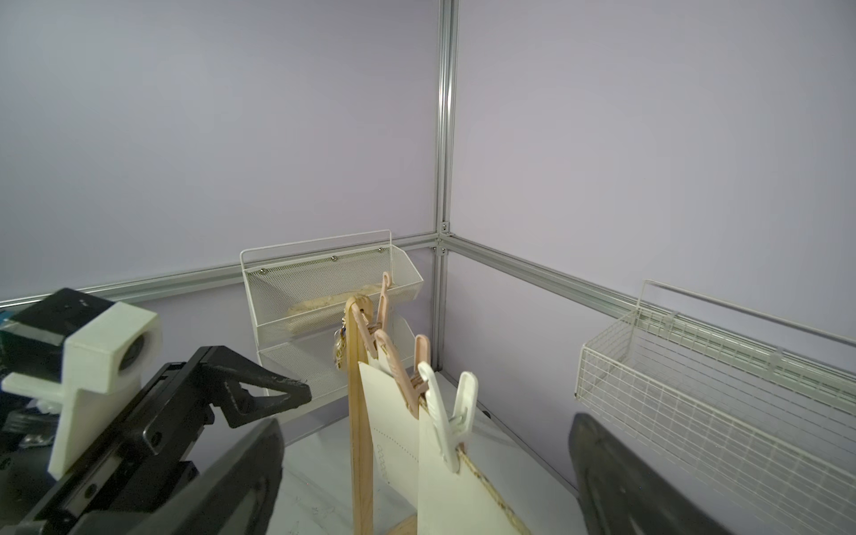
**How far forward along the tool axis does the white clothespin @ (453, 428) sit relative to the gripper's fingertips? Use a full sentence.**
For the fingertips to be even with the white clothespin @ (453, 428), the arm must advance 0.061 m.

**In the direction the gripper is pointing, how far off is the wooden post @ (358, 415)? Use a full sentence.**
The fingertips would draw level with the wooden post @ (358, 415) after a forward move of 0.189 m.

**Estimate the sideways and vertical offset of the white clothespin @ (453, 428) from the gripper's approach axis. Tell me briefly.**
Move 0.018 m to the right and 0.081 m down.

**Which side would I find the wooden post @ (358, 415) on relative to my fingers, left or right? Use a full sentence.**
Compared with the jaws, the wooden post @ (358, 415) is off to the left.

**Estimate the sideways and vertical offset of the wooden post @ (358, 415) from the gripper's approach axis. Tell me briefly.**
Go 0.082 m to the left and 0.236 m down.

